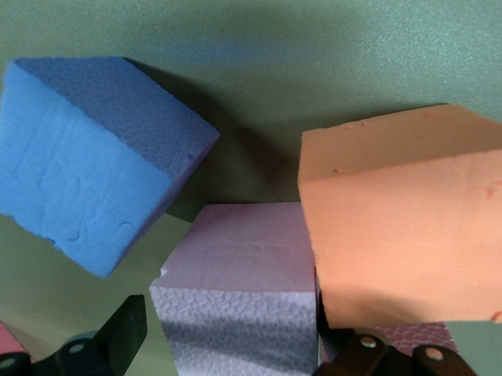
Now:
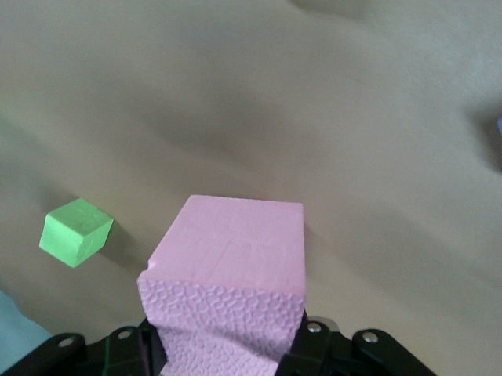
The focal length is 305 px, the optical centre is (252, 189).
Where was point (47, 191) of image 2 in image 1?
out of view
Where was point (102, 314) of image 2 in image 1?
out of view
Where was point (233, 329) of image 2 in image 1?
moved
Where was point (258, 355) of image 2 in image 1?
moved
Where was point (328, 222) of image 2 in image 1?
[37, 323]
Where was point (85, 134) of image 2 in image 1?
out of view
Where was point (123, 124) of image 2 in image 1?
out of view
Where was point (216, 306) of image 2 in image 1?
moved
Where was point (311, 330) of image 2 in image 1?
on the gripper
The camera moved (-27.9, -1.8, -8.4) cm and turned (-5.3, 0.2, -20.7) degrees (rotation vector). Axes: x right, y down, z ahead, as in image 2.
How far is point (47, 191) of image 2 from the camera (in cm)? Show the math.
Same point in image 1: out of view, so can't triangulate
Depth ≈ 46.8 cm
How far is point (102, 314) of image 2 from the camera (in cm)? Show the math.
Same point in image 1: out of view, so can't triangulate
Depth ≈ 56.4 cm
